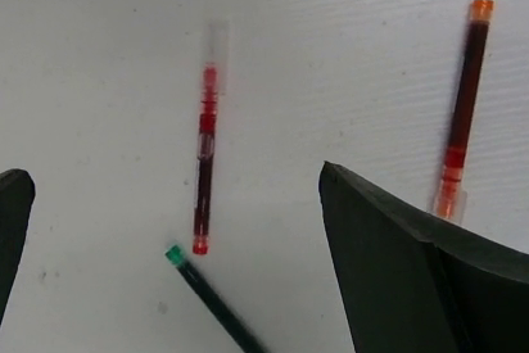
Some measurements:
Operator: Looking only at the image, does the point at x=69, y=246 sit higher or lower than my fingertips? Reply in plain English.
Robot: The point at x=69, y=246 is lower in the image.
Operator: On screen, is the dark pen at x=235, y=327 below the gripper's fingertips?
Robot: Yes.
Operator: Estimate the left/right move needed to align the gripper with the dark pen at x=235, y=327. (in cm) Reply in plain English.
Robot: Looks like 3.1 centimetres right.
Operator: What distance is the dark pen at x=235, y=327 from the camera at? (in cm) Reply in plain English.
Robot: The camera is 30.5 centimetres from the dark pen at x=235, y=327.
